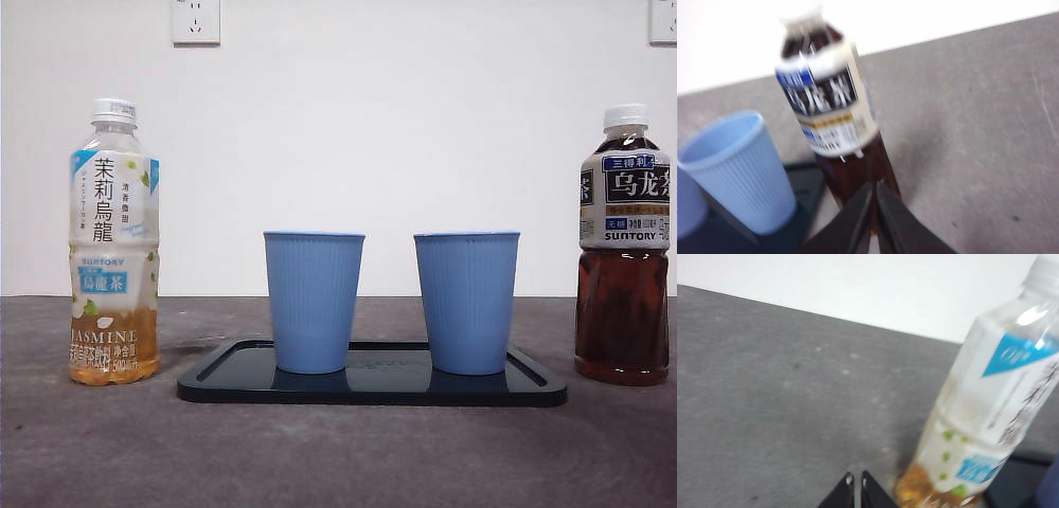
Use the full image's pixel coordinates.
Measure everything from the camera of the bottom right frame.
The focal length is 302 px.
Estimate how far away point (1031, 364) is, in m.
0.169
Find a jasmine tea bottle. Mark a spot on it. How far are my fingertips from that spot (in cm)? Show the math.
Where the fingertips would meet: at (860, 480), depth ≈ 12.3 cm
Jasmine tea bottle: at (986, 409), depth ≈ 19.0 cm
Ahead = object depth - fingertip depth = 19.0 - 12.3 = 6.7 cm
Right of the fingertips ≈ 7.9 cm
Down from the fingertips ≈ -2.9 cm
Total distance = sqrt(ahead^2 + right^2 + down^2) = sqrt(6.7^2 + 7.9^2 + (-2.9)^2) = 10.8 cm
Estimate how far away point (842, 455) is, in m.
0.316
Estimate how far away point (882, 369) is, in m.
0.523
